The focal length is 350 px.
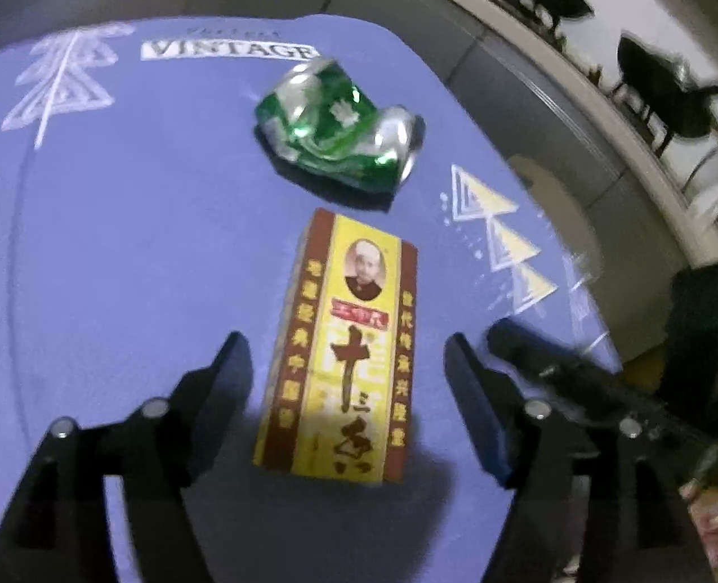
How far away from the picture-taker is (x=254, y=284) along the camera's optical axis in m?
0.156

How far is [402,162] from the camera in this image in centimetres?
18.5

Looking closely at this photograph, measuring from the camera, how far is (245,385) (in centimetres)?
10.8

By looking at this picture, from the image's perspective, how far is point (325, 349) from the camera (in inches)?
5.58

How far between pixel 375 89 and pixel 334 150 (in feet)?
0.501

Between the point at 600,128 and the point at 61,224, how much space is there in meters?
0.706

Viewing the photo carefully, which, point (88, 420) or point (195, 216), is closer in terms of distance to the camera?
point (88, 420)

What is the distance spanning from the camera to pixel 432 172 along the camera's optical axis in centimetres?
25.8

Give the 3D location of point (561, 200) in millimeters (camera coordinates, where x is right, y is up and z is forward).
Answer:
(335, 141, 488)

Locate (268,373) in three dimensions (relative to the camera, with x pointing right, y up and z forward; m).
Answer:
(-0.038, -0.035, 0.141)

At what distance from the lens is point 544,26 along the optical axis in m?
0.577

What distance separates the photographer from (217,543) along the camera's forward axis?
0.333ft

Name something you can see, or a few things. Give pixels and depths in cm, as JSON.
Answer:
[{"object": "crushed green can", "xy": [340, 132], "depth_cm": 18.5}, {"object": "blue cloth", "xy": [115, 239], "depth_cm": 13.1}]

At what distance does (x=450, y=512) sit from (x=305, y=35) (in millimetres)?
421

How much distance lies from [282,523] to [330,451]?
0.129 feet

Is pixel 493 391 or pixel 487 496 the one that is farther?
pixel 487 496

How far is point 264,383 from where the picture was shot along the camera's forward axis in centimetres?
13.9

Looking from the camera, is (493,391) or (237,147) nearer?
(493,391)
